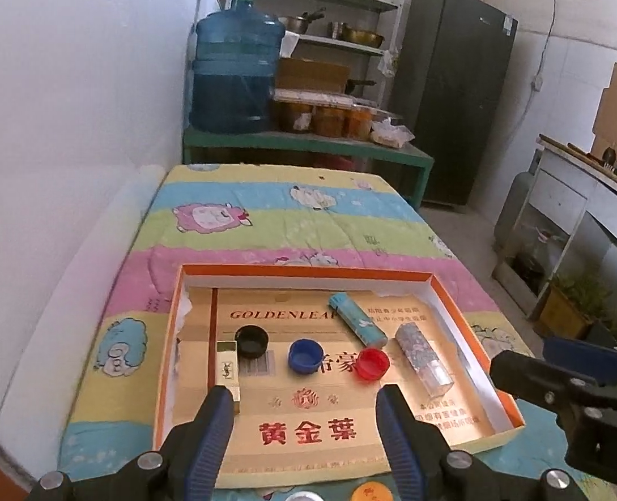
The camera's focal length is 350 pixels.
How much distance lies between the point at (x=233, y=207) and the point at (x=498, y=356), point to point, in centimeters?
About 48.8cm.

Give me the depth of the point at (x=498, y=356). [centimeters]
13.5cm or so.

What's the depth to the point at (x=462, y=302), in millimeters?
Maybe 428mm.

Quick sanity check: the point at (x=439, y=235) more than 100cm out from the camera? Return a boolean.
True

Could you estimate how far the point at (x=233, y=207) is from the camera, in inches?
Estimated at 22.0in.

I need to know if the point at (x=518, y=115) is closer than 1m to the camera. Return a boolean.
False

